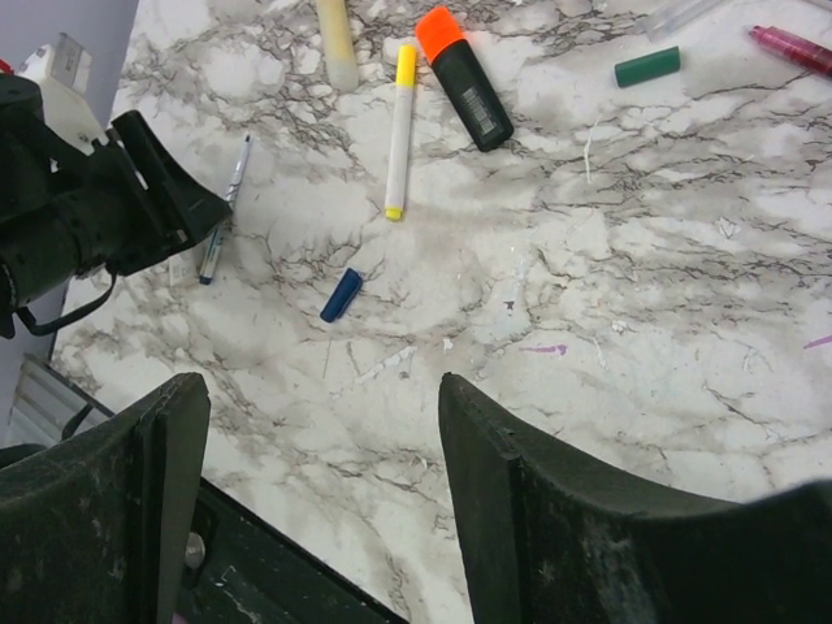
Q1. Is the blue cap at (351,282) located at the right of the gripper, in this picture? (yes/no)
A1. Yes

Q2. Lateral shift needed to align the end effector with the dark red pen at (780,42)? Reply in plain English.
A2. It comes to 214 mm to the right.

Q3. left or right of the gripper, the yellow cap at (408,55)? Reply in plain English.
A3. Right, as far as I can tell.

